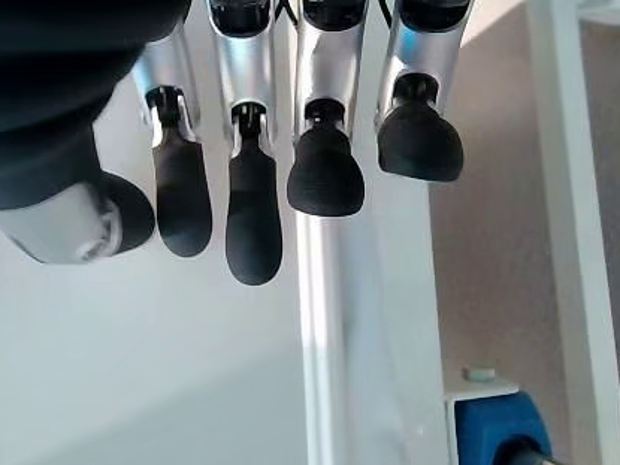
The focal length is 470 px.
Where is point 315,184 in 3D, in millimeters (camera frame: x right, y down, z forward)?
(2, -13, 133)

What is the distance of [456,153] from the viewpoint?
13.0 centimetres

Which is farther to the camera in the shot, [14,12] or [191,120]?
[191,120]

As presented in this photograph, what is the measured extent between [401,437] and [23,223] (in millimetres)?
178

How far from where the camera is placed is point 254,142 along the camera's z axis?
151mm

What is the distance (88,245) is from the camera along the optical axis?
8.1 cm

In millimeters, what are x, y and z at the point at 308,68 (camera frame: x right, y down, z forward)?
(-1, -52, 148)

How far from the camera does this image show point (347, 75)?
0.152 metres

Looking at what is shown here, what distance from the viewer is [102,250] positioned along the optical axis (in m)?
0.091

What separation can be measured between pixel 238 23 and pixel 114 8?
0.083 m

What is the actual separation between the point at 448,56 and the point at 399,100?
0.060ft

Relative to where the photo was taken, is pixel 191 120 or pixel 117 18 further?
pixel 191 120

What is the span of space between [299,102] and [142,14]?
0.368ft

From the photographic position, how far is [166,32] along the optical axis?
58 millimetres

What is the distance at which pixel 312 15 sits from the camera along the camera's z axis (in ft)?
0.433

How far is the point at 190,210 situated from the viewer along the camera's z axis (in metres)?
0.127

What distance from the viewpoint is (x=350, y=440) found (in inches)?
7.23

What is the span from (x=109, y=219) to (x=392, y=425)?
0.157 metres

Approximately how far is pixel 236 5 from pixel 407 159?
0.059 m

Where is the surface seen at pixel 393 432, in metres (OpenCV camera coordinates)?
(0.034, 0.081, 0.197)
